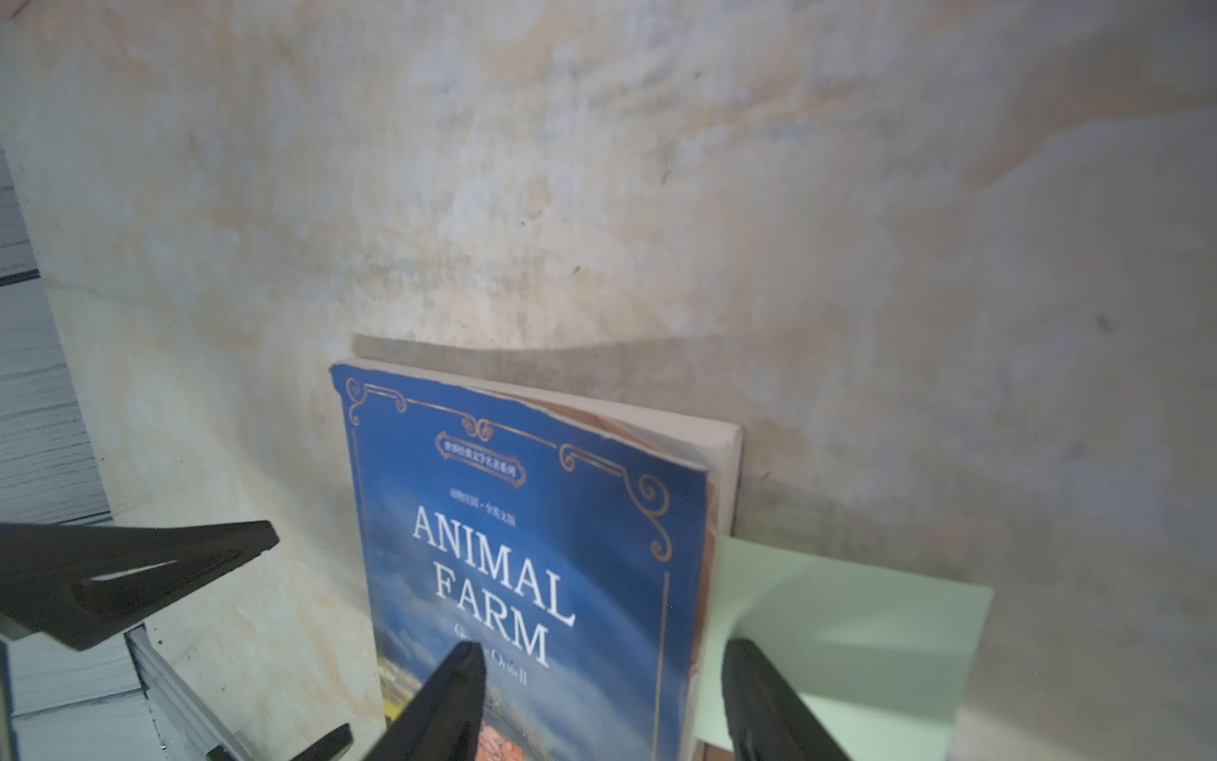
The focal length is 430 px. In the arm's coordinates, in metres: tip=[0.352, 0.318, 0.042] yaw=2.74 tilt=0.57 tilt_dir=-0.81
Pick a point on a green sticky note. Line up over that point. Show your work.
Green sticky note: at (855, 613)
Where the gripper would land: (615, 628)
Offset right in the picture ~ 0.047 m
Offset up in the picture ~ 0.008 m
Picture right, in the arm's axes = (cos(yaw), sin(yaw)) = (cos(2.74), sin(2.74)) = (-0.920, 0.391)
Picture up, in the arm's axes = (-sin(yaw), cos(yaw)) = (-0.391, -0.920)
Move = offset right * picture right + offset up * picture up = 0.047 * (-0.920, 0.391) + 0.008 * (-0.391, -0.920) = (-0.046, 0.011) m
New position = tip + move = (0.352, 0.318) + (-0.046, 0.011) = (0.306, 0.329) m
Distance to move = sqrt((-0.046)**2 + 0.011**2) = 0.047 m
Lined up before the move (within 0.02 m)? 0.047 >= 0.02, so no
